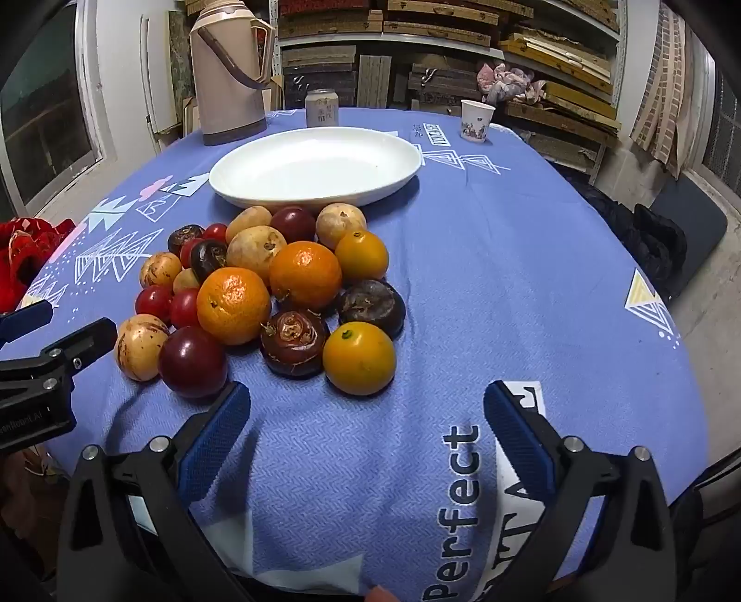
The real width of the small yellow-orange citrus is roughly 3.7 cm.
